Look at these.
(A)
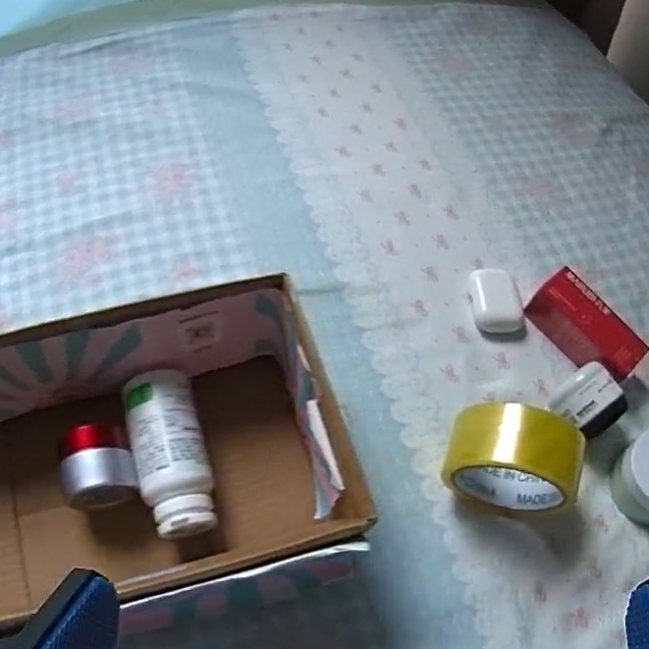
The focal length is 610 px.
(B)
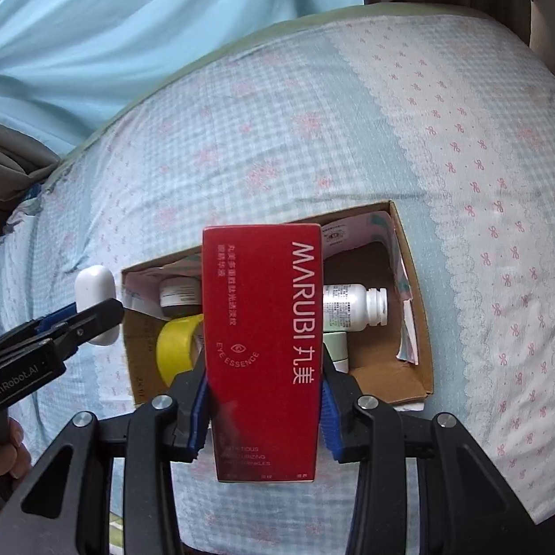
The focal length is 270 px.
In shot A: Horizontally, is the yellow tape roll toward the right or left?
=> Right.
